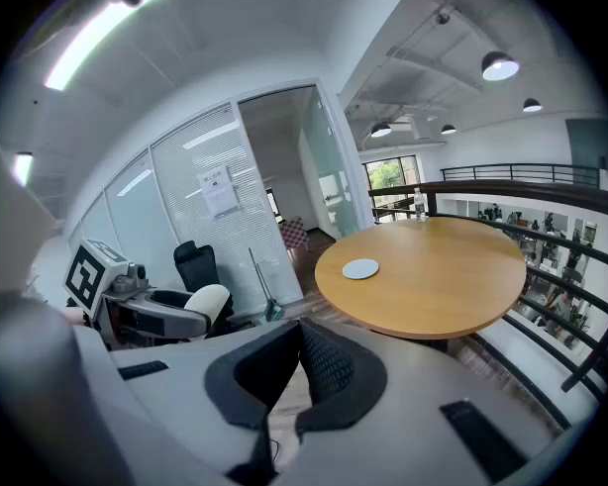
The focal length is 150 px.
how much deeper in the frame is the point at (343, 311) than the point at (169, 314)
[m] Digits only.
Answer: 0.32
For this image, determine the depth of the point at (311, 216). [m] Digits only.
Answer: 4.58
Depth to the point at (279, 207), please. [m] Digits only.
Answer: 4.38
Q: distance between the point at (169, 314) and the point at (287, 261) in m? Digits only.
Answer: 1.50
